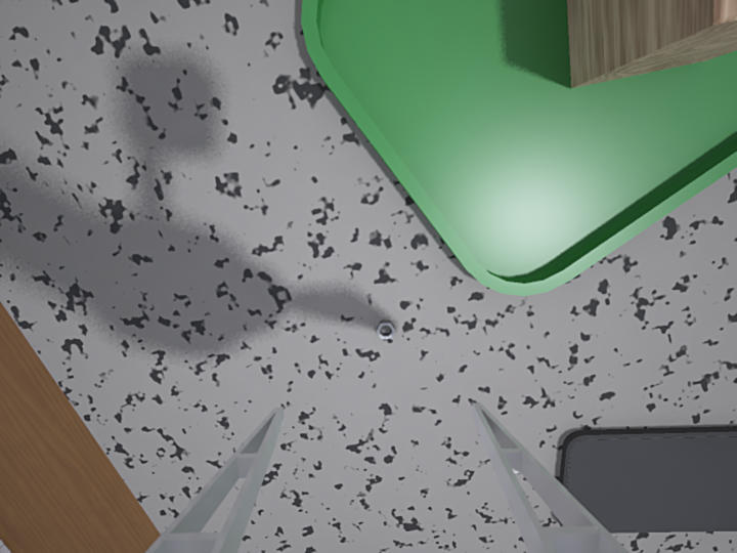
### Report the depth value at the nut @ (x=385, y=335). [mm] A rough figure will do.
219

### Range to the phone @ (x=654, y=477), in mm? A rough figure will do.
234

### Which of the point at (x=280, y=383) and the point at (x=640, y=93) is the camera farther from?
point at (x=280, y=383)

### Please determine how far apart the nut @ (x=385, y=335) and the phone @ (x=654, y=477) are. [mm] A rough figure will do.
190

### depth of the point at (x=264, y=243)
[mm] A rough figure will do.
210

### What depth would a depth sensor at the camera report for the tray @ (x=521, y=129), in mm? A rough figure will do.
189

